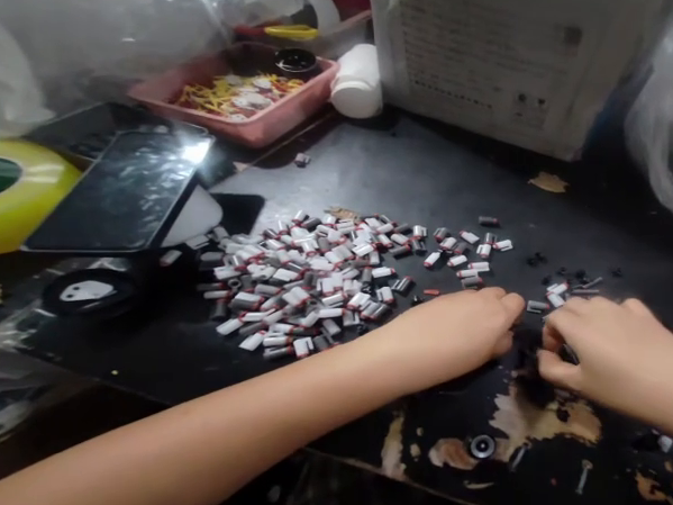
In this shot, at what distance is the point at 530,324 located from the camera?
28.8 cm

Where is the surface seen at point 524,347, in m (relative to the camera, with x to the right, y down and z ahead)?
(0.147, 0.110, 0.275)

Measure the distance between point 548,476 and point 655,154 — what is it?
0.378 metres

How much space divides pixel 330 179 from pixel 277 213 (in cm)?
7.8

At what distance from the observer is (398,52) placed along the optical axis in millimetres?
418

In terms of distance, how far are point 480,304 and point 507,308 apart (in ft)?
0.077

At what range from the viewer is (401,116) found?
50.2 cm

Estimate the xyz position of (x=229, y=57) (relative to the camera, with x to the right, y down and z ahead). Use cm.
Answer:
(-12.0, -32.8, 54.4)

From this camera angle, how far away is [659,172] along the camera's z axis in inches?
10.66

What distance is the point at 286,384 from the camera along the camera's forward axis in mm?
220

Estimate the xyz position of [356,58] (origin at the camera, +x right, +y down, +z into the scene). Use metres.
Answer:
(0.025, -0.345, 0.506)

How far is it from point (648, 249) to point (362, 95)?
0.432m

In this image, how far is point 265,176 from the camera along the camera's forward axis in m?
0.462

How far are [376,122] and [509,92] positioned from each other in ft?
0.628

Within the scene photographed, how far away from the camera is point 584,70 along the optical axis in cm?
27.8

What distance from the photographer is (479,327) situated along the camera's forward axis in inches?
8.59

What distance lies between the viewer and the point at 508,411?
0.834ft

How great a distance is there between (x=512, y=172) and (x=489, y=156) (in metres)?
0.049
